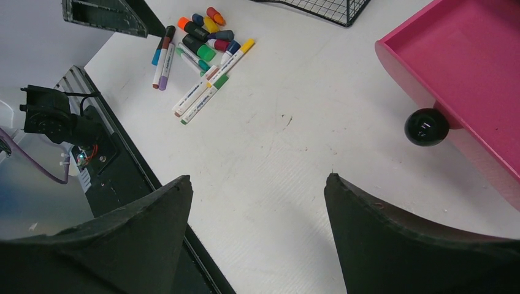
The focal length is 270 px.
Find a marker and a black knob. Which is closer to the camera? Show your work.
Marker: at (211, 90), depth ≈ 49.3 cm
Black knob: at (427, 125), depth ≈ 19.7 cm
Compare the depths: 19.7 < 49.3
Closer to the camera: black knob
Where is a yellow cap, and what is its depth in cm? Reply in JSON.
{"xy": [249, 42], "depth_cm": 49.4}
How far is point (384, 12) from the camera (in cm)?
41.6
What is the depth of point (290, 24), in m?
0.483
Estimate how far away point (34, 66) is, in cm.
71.3
